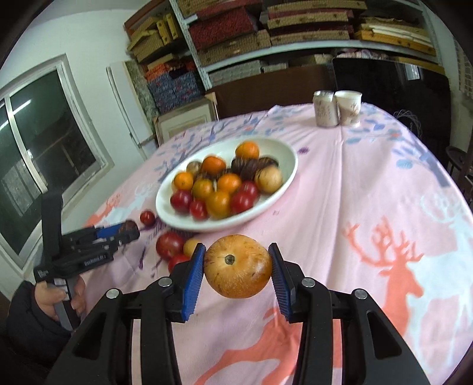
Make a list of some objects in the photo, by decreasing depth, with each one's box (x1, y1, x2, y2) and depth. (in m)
- metal beverage can: [313, 90, 339, 127], 0.363 m
- white paper cup: [335, 90, 362, 127], 0.329 m
- red tomato: [140, 210, 155, 227], 0.305 m
- white plate: [155, 137, 298, 232], 0.294 m
- red tomato: [170, 190, 192, 214], 0.273 m
- red tomato: [189, 200, 208, 220], 0.256 m
- red tomato: [238, 181, 260, 203], 0.254 m
- red tomato: [230, 191, 253, 214], 0.231 m
- red tomato: [155, 231, 184, 260], 0.219 m
- red tomato: [168, 254, 190, 273], 0.203 m

